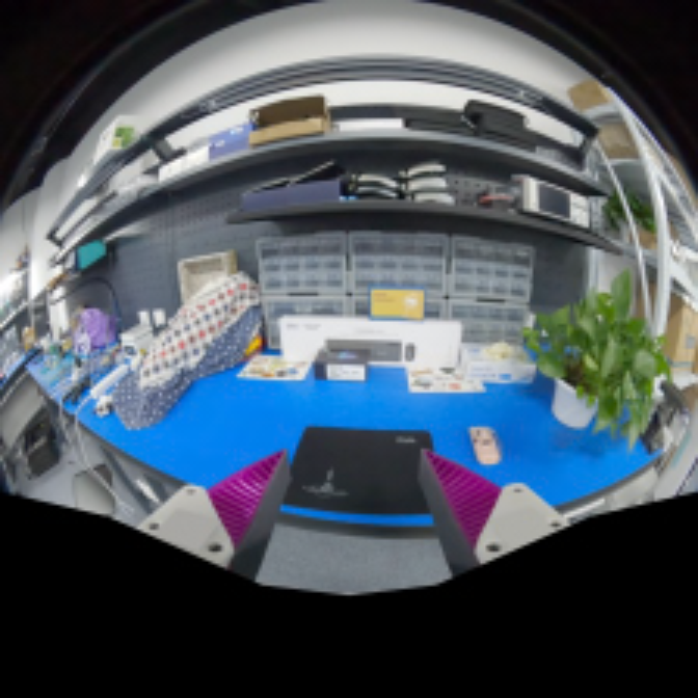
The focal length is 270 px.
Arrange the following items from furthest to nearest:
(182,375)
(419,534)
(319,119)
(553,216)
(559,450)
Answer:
1. (182,375)
2. (319,119)
3. (553,216)
4. (559,450)
5. (419,534)

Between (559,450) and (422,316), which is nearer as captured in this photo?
(559,450)

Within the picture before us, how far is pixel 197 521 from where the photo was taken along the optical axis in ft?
0.233

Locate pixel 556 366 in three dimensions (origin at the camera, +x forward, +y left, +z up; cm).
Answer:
(46.8, -45.2, -3.9)

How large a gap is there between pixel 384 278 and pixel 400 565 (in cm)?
115.9

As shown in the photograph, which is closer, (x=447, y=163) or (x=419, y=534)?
(x=419, y=534)

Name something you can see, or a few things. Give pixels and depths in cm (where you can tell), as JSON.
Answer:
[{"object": "potted green plant", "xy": [599, 350]}, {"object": "patterned bag", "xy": [182, 338], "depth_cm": 70.3}]

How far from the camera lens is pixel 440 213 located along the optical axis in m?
0.582

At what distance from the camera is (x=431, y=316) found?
0.798 meters

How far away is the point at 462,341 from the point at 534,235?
0.514m

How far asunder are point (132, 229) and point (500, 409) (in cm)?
180.5

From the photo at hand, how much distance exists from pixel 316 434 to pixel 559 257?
105.9cm

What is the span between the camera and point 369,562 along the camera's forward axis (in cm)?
91.0

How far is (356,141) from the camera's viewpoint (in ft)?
1.987

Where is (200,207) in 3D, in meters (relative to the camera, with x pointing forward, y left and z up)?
(0.924, 0.638, 0.604)

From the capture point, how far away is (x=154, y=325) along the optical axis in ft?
3.928

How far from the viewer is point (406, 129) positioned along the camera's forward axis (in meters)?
0.545

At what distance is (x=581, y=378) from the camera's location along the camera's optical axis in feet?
1.493
